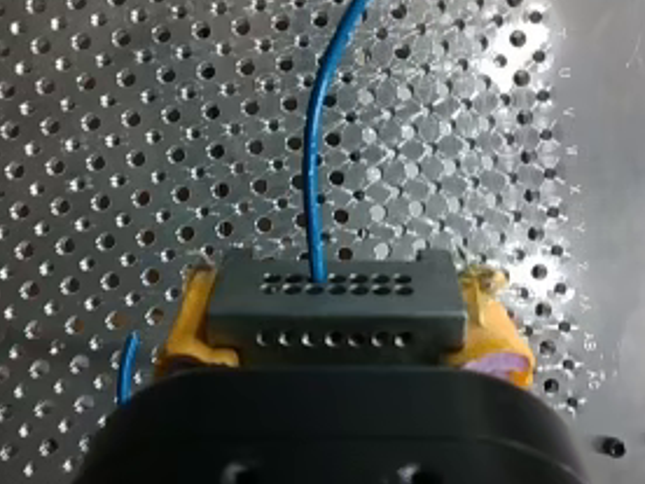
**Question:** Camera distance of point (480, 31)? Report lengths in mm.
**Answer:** 363 millimetres.

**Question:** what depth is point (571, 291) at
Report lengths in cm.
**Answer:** 36.7 centimetres.

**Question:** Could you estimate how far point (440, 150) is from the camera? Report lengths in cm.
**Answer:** 36.3 centimetres.

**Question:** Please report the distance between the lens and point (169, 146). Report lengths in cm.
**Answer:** 35.9 centimetres.

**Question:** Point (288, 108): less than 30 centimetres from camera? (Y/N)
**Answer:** N.

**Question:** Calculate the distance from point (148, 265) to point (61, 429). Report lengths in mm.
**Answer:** 95 millimetres.

